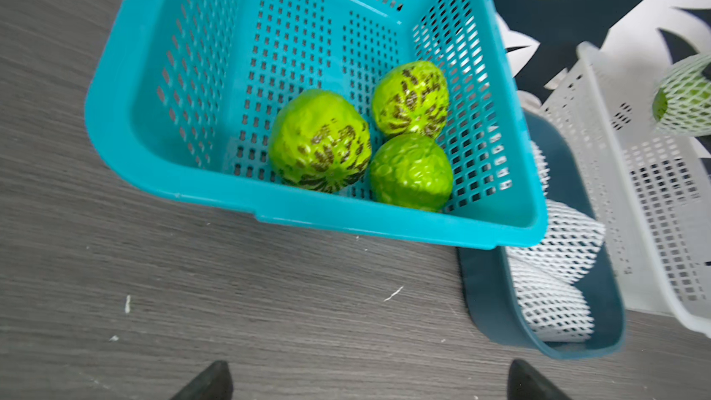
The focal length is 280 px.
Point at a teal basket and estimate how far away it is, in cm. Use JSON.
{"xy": [219, 44], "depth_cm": 21.3}
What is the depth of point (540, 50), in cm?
42.0
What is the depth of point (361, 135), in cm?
20.0
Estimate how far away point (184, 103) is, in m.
0.157
